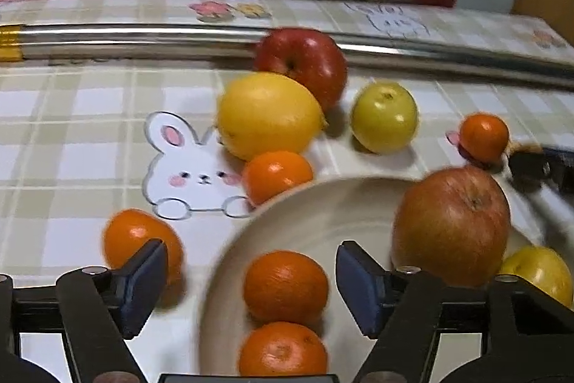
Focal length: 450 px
**Question:** After a left-right flip of the image, is the yellow lemon at x=266, y=113 to the left or right of the green fruit at x=384, y=118?
**Answer:** right

**Question:** A tray lid slides in from the camera's right side. Which is hidden last: the green fruit at x=384, y=118 or the small orange at x=273, y=173?
**Answer:** the small orange

